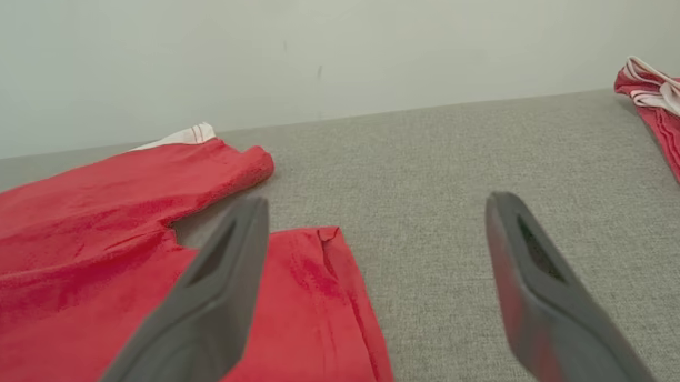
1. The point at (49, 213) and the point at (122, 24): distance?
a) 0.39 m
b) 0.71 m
a
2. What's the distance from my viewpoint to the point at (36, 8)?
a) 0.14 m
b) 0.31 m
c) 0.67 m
c
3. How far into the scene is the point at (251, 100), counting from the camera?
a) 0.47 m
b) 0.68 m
b
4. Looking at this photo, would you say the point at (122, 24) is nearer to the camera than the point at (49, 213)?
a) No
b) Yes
a
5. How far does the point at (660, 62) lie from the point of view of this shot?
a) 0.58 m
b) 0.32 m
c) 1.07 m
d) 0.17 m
a
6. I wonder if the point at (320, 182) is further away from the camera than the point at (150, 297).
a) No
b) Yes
b
